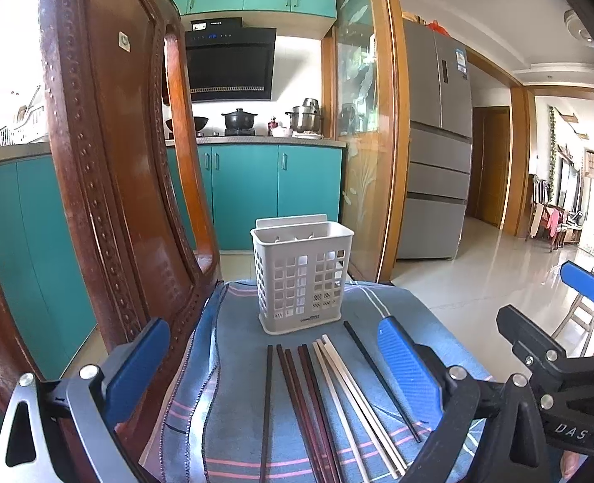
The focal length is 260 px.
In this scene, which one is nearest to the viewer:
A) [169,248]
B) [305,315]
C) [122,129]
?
[122,129]

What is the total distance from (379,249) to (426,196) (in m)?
0.770

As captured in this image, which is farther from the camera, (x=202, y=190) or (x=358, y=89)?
(x=358, y=89)

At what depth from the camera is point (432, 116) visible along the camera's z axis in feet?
4.777

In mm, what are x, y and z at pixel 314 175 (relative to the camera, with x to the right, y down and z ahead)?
(119, -428, 1630)

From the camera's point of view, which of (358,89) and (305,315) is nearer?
(305,315)

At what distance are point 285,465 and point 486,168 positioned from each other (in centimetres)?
501.1

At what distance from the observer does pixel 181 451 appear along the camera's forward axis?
0.547 ft

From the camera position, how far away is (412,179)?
1590 mm

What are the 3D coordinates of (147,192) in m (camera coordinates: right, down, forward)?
(-0.153, -0.052, 0.229)

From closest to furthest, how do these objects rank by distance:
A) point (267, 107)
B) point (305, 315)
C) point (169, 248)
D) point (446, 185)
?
1. point (169, 248)
2. point (305, 315)
3. point (446, 185)
4. point (267, 107)

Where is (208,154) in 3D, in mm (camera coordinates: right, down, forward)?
(-541, -545, 1462)

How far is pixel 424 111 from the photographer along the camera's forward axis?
1439mm

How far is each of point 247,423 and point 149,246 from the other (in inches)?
8.33

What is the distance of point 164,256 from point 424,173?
5.781 feet

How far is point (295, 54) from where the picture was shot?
1.782 metres

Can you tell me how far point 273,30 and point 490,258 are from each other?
2695mm

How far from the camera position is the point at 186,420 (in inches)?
8.02

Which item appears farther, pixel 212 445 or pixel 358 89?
pixel 358 89

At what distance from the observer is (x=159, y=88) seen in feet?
0.809

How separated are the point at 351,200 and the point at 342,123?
57.3 centimetres

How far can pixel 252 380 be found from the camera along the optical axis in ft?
0.910

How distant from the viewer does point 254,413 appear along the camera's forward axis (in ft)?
0.759
